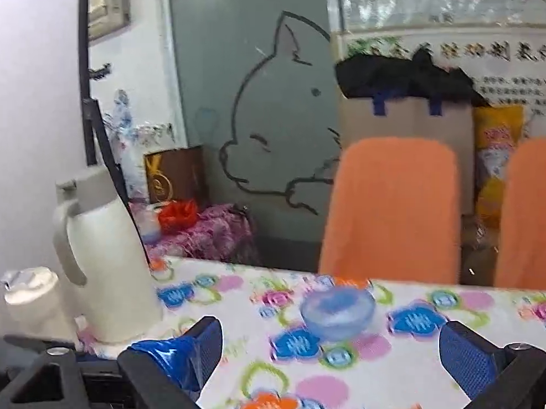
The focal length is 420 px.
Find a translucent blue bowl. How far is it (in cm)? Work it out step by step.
Location: (339, 312)
Edge pixels: (304, 321), (375, 305)
Span in the image = √((375 − 304)² + (321 − 305)²) = 73 px
Actual span ≈ 9.5 cm
Depth = focal length × actual span ÷ span in the image = 420 × 9.5 ÷ 73 = 54.7 cm
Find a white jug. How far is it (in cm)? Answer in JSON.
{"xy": [99, 249], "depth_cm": 50.7}
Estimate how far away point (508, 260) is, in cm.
96.8
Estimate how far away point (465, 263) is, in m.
1.215
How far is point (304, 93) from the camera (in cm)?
161.5
